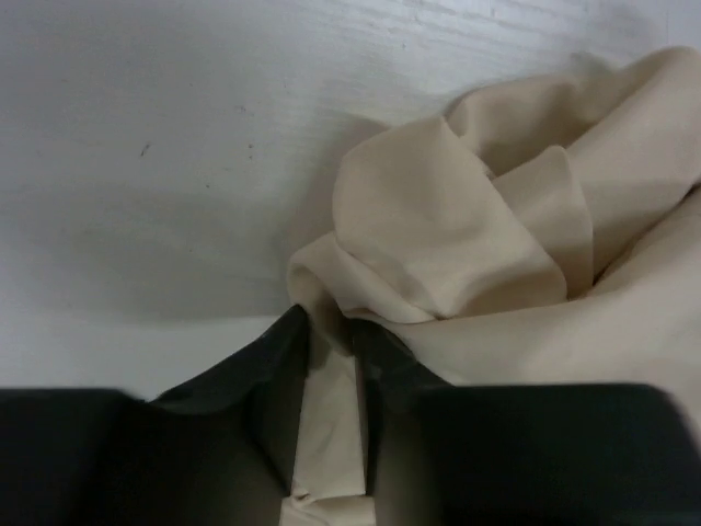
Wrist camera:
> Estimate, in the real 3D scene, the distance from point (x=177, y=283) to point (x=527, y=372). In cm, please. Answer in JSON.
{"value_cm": 11.5}
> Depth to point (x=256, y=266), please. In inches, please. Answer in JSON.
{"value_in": 5.8}
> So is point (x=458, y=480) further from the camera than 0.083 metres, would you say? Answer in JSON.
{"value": false}
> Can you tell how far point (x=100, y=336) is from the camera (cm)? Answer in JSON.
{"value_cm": 14.8}
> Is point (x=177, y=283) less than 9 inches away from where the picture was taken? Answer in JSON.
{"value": true}
